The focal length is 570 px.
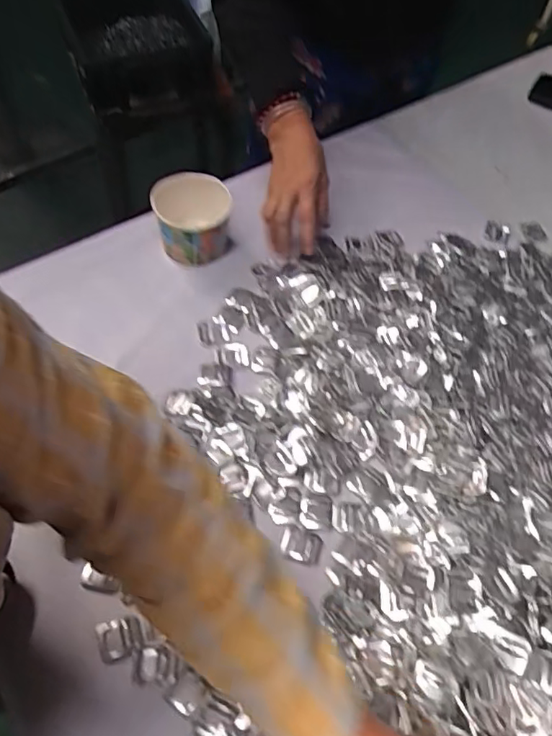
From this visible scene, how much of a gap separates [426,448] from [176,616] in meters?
0.319

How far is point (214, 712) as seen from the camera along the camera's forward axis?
453mm

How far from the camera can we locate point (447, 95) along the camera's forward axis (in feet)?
3.038

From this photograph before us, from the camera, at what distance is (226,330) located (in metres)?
0.658

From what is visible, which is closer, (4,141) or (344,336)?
(344,336)

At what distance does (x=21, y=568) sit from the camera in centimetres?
49.7

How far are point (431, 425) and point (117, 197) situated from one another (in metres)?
1.334

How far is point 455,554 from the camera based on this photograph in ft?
1.703

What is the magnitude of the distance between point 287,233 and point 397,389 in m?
0.237

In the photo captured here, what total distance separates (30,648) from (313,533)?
10.14 inches

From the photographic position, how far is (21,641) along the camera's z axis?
473 millimetres

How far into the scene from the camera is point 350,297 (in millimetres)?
679

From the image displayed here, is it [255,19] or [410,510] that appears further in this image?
[255,19]

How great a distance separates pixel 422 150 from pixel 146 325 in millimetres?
498

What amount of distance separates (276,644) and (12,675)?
0.253m

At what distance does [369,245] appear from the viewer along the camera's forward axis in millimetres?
739

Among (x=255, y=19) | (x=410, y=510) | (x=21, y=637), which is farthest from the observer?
(x=255, y=19)

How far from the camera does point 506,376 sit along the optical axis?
0.641 m

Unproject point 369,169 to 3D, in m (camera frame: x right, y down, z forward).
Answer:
(0.138, -0.293, 0.846)

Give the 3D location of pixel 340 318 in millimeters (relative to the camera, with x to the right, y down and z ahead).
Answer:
(75, -57, 666)

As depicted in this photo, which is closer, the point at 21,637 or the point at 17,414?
the point at 17,414

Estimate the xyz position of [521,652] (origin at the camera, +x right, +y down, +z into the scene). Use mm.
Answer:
(193, 224, 451)

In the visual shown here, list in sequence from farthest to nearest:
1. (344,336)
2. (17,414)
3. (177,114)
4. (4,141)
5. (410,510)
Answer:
1. (4,141)
2. (177,114)
3. (344,336)
4. (410,510)
5. (17,414)
